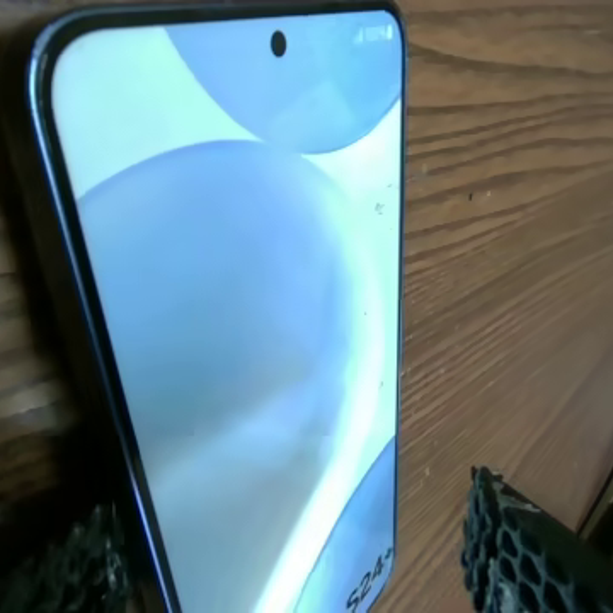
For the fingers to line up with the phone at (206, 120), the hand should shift 0.5 inches left.
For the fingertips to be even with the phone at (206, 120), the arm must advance 0.4 inches.
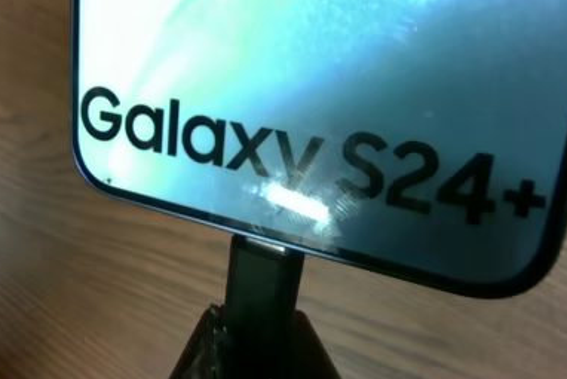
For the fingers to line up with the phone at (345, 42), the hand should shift 0.4 inches right.
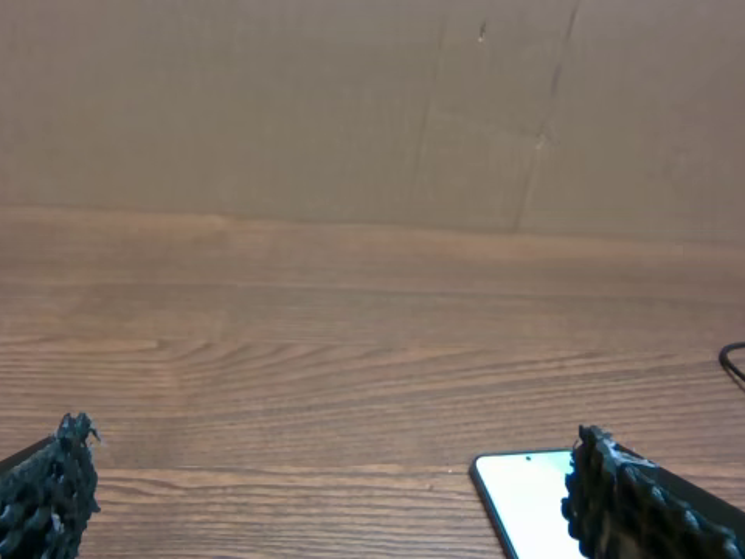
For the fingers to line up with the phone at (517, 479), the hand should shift 4.2 inches right.
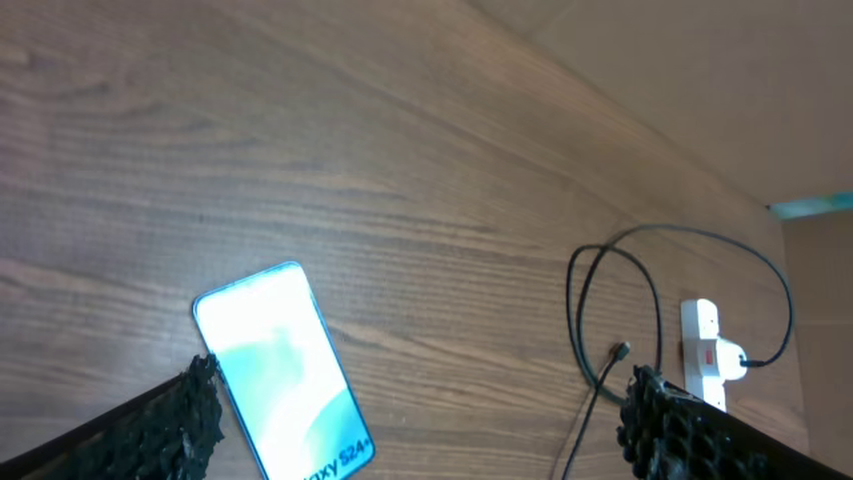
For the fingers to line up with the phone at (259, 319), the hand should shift 4.5 inches left.
